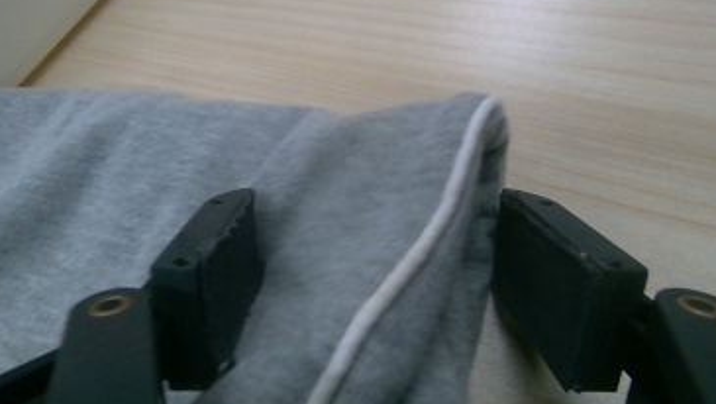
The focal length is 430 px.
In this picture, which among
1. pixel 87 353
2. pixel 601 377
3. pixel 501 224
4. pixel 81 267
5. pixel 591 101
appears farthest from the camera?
pixel 591 101

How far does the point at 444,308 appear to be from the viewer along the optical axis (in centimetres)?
9.0

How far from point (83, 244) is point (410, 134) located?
0.101 metres

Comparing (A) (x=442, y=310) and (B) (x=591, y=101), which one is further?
(B) (x=591, y=101)

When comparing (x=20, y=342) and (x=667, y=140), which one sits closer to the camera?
(x=20, y=342)

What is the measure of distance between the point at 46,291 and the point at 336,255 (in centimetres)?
8.6

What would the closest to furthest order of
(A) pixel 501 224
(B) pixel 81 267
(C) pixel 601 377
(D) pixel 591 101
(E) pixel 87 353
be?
(E) pixel 87 353
(C) pixel 601 377
(A) pixel 501 224
(B) pixel 81 267
(D) pixel 591 101

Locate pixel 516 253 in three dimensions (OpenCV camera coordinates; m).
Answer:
(0.033, 0.011, 0.090)

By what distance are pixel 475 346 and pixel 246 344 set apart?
0.157ft

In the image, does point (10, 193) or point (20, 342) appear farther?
point (10, 193)

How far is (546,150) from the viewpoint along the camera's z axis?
137 millimetres

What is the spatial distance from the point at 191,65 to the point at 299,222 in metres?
0.117

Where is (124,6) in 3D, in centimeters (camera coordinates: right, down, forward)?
(-12.0, -10.0, 20.8)

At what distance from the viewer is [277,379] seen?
0.081 m

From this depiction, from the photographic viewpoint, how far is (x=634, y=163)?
13.0 cm

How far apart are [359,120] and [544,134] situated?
0.206 feet

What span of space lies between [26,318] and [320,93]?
0.382 feet

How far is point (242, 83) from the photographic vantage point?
6.72 inches

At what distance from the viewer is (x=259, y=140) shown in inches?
5.04

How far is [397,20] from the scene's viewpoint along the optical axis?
0.170m

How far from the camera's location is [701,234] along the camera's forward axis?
119 millimetres

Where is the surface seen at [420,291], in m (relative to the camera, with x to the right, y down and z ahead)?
(0.012, 0.018, 0.086)

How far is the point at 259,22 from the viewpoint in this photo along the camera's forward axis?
184mm
